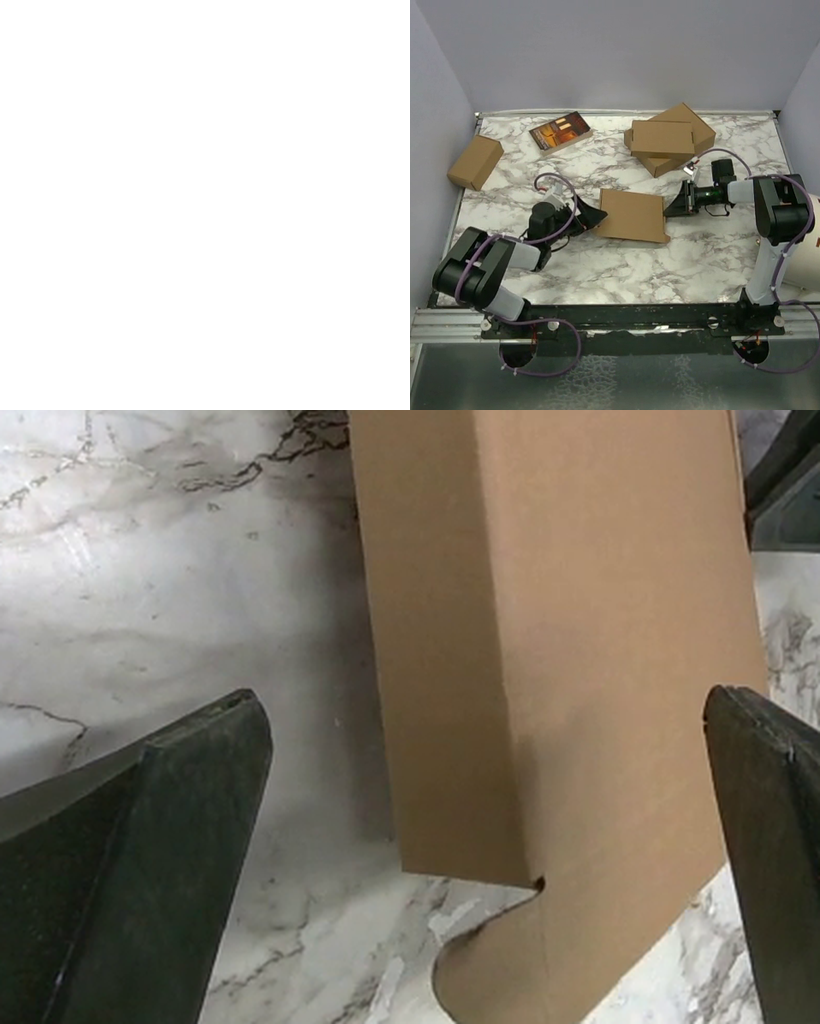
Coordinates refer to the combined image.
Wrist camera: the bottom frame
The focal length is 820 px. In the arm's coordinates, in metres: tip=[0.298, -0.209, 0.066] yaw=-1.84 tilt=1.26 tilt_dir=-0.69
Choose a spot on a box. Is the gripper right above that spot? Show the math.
Box: at (540, 531)
Going straight down, the gripper lands at: (486, 705)
Offset right in the picture: about 0.015 m
Offset up in the picture: about 0.036 m
Picture right, in the arm's axes = (cos(yaw), sin(yaw)) = (cos(-1.84), sin(-1.84)) = (-0.266, -0.964)
Picture up, in the arm's axes = (-sin(yaw), cos(yaw)) = (0.964, -0.266)
Move = offset right * picture right + offset up * picture up = 0.015 * (-0.266, -0.964) + 0.036 * (0.964, -0.266) = (0.031, -0.024) m
Goal = tip + move = (0.298, -0.209) + (0.031, -0.024) = (0.329, -0.233) m
Distance to move = sqrt(0.031^2 + (-0.024)^2) = 0.039 m
Lined up (within 0.02 m)? 0.039 >= 0.02, so no
